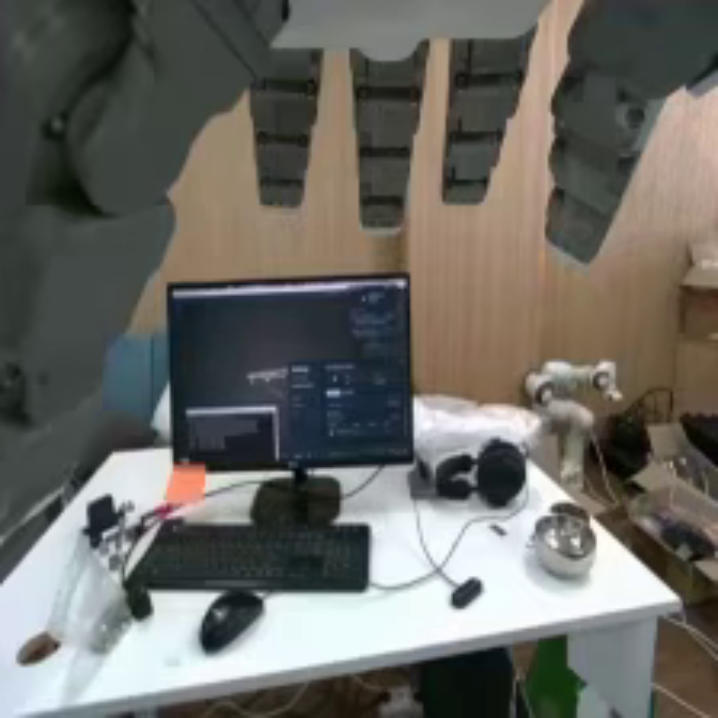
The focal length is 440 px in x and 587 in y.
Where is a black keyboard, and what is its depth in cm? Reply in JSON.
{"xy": [184, 556], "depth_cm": 84.9}
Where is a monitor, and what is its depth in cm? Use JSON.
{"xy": [296, 376], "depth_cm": 99.2}
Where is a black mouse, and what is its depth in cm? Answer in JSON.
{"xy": [232, 610], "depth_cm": 69.3}
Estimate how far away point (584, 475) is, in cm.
292.6
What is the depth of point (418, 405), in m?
1.098
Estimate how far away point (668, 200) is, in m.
2.994
